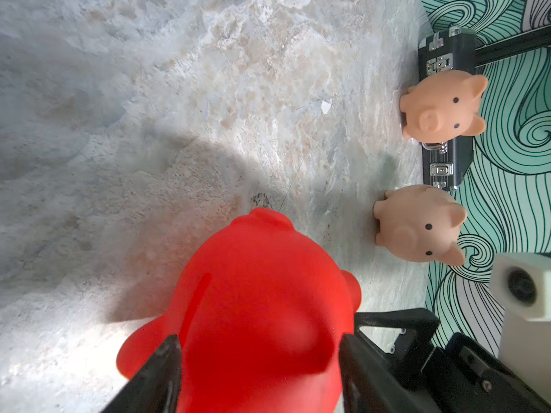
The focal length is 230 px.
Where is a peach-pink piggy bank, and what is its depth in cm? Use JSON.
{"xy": [421, 217], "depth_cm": 31.1}
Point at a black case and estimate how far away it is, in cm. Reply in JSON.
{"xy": [446, 50], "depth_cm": 43.1}
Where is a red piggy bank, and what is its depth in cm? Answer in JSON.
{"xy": [265, 303], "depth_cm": 9.2}
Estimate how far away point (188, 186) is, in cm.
15.9
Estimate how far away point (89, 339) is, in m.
0.13
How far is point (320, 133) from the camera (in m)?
0.26
